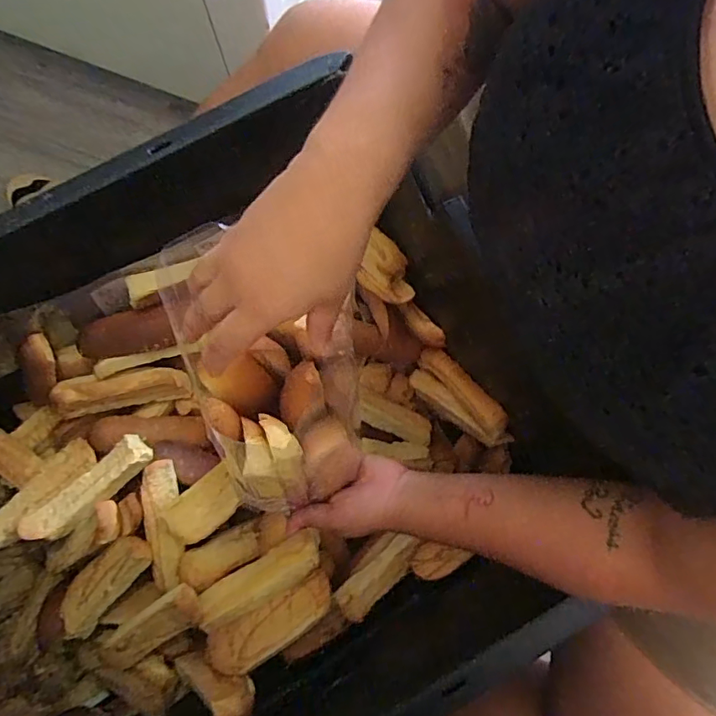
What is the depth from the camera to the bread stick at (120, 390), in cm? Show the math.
Edges: (50, 402), (189, 378)
Real span parallel to the image plane ≈ 15.2 cm
Apparent span = √((189 - 50)² + (402 - 378)²) = 141 px
Focal length ≈ 520 px
Distance from the camera = focal length · real span / apparent span = 520 · 15.2 / 141 = 56.1 cm
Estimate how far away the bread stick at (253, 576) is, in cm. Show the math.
Edges: (199, 619), (318, 544)
Real span parallel to the image plane ≈ 13.4 cm
Apparent span = √((318 - 199)² + (619 - 544)²) = 141 px
Distance from the camera = focal length · real span / apparent span = 520 · 13.4 / 141 = 49.4 cm
